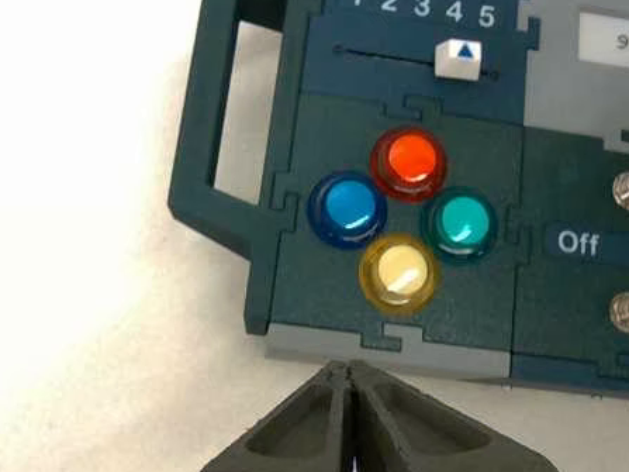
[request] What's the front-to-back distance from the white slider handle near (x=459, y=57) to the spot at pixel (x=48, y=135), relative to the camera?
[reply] 7.8 cm
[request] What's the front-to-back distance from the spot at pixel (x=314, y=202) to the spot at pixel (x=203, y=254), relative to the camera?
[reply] 8.1 cm
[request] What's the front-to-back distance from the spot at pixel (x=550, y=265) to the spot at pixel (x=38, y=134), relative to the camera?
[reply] 8.0 cm
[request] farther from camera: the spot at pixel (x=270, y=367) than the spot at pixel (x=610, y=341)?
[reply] yes
